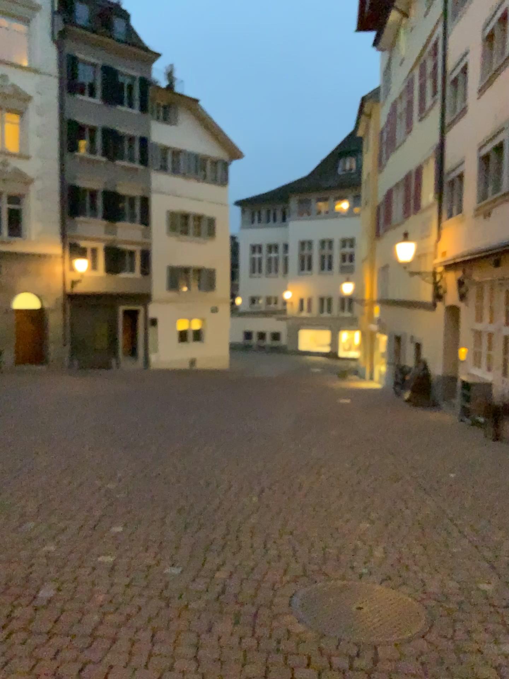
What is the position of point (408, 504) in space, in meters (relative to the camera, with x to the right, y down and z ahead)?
(1.36, 1.51, 4.99)

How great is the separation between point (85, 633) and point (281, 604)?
1008 millimetres

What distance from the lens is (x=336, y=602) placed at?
309cm

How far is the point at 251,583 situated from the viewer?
129 inches

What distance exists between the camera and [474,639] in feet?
9.07

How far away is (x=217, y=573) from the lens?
3.39 m

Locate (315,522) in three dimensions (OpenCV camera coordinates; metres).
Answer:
(0.49, 1.49, 4.46)

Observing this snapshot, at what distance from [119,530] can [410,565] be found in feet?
6.59

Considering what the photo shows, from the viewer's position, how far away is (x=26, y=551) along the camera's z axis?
3553mm

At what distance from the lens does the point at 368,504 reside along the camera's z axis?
497 cm

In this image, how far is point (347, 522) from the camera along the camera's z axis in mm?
4484

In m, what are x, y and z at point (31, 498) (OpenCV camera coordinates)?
(-1.81, 1.36, 4.66)

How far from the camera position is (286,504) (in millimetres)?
4910

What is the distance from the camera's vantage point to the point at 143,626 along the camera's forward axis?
2.72m
